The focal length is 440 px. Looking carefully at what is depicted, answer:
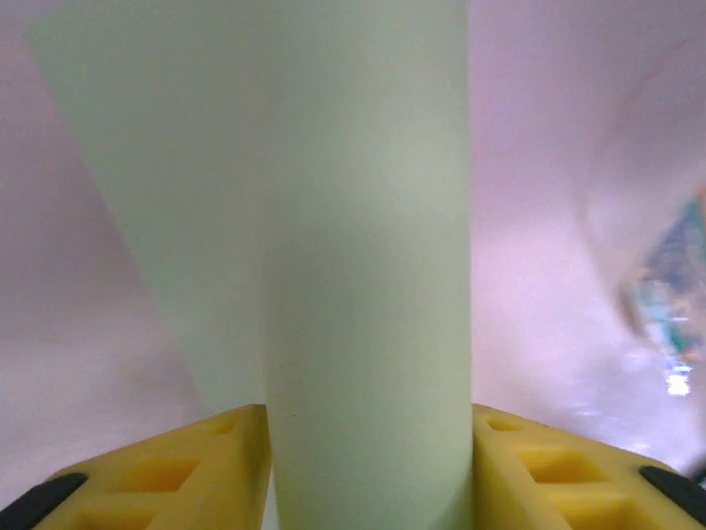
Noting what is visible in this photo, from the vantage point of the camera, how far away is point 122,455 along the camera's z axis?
0.070 m

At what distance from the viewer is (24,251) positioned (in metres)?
0.111

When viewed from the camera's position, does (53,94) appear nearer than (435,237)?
No

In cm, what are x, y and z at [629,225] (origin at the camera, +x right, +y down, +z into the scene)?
(15.3, -2.1, 23.8)

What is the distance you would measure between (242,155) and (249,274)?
38 millimetres

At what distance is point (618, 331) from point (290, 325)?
0.248 metres

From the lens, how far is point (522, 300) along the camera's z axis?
207mm

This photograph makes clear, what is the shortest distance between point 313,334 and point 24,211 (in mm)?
92

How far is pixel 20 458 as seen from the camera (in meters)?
0.120

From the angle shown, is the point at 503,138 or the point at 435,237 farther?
the point at 503,138

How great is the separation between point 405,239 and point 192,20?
3.85 inches

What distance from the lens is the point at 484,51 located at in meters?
0.169

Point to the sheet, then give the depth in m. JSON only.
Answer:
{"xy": [364, 243], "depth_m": 0.066}

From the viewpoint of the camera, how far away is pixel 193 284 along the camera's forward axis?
133 mm

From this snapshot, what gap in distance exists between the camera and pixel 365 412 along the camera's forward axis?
6.7 cm

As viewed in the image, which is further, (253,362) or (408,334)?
(253,362)

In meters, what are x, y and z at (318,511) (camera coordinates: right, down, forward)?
(-0.006, 0.040, 0.070)

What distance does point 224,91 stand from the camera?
5.00 inches
